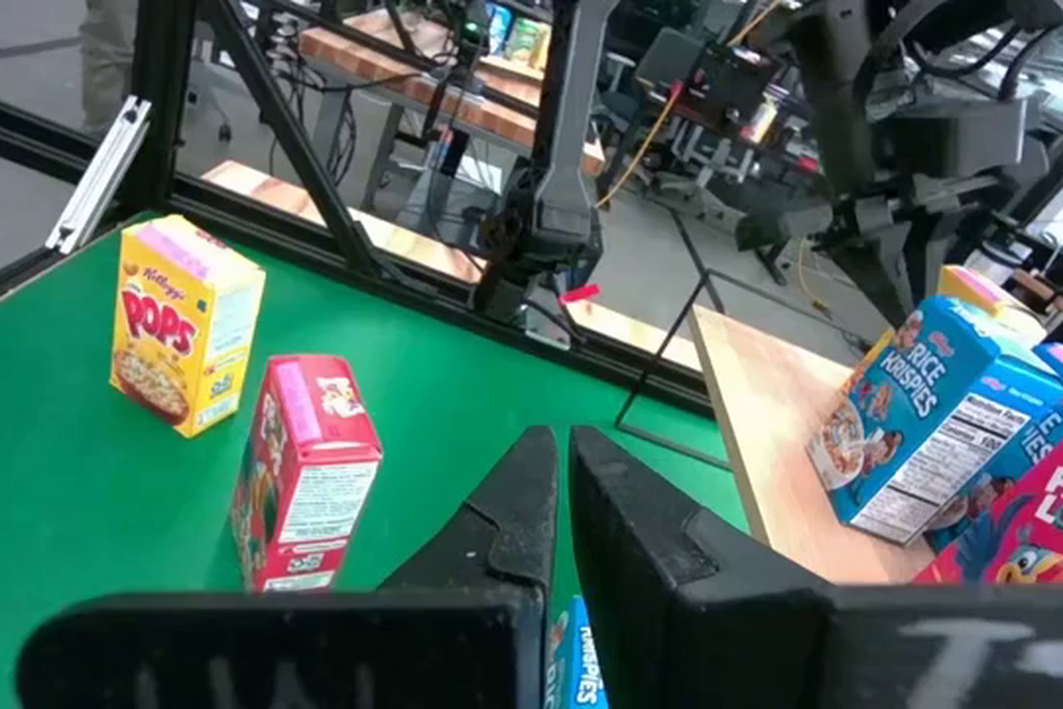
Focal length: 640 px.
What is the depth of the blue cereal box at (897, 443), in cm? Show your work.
Physical span ≈ 12.9 cm
Edge pixels: (835, 506), (1008, 334)
Apparent span = √((1008 − 835)² + (506 − 334)²) = 244 px
Depth = focal length × physical span ÷ apparent span = 640 × 12.9 ÷ 244 = 33.8 cm
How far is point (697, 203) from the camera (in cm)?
462.1
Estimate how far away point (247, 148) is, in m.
2.167
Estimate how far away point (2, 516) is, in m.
0.332
